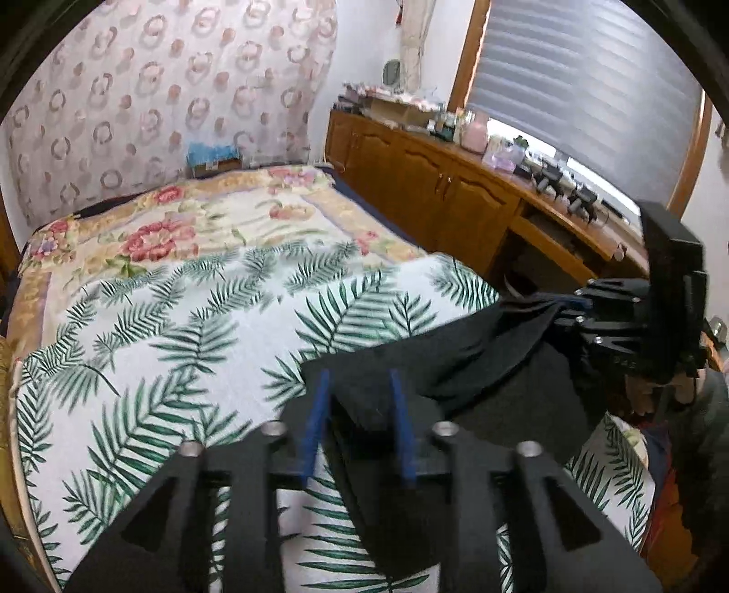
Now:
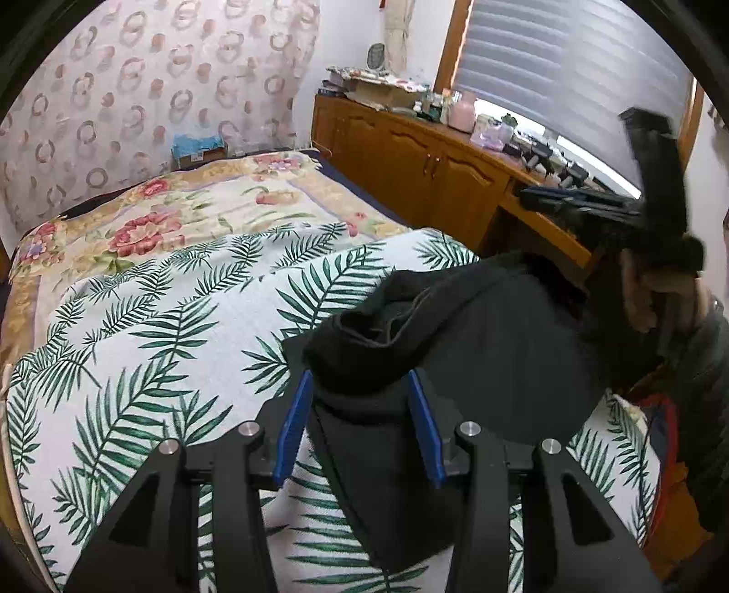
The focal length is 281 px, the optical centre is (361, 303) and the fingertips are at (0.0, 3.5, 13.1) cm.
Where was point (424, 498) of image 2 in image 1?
[427, 512]
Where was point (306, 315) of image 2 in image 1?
[323, 337]
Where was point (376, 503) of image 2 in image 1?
[384, 515]
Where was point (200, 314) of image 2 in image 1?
[220, 331]
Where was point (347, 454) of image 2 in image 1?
[360, 469]
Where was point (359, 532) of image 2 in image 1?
[367, 541]
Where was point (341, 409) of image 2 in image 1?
[355, 426]
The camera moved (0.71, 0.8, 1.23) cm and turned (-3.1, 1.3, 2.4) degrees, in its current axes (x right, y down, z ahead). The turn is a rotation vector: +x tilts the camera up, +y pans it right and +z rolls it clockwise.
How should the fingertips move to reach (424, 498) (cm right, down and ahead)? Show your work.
Match in image 1: (427, 512)
Lens distortion: too large to triangulate
Depth: about 11.2 cm
Right of the camera: about 3.1 cm
Down from the camera: about 9.7 cm
Offset = (right, down, depth) - fingertips = (3.1, 9.7, 11.2) - (0.0, 3.5, 13.1) = (3.1, 6.2, -1.9) cm
Between the fingers? no
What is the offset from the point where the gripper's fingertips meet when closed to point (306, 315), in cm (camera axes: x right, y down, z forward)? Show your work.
Match in image 1: (323, 337)
Lens distortion: small
Corrected for the turn = (323, 337) rotated by (3.1, -1.3, -2.4) degrees = (318, 323)
Disparity in x = 318 - 306 = 12 px
Pixels from centre = 318 - 361 = -43 px
Depth = (focal length * move right - pixels from centre * move ahead) / disparity = (281 * 0.71 - (-43) * 1.23) / 12 = (199.51 - (-52.89)) / 12 = 252.4 / 12 = 21.0 cm
Right of the camera = (x - centre x) * depth / focal length = (306 - 361) * 21.0 / 281 = -4.1 cm
Down from the camera = (y - centre y) * depth / focal length = (315 - 303) * 21.0 / 281 = 0.9 cm
Offset = (right, down, depth) - fingertips = (-4.1, 0.9, 21.0) - (0.0, 3.5, 13.1) = (-4.1, -2.6, 7.9) cm
Between the fingers? no
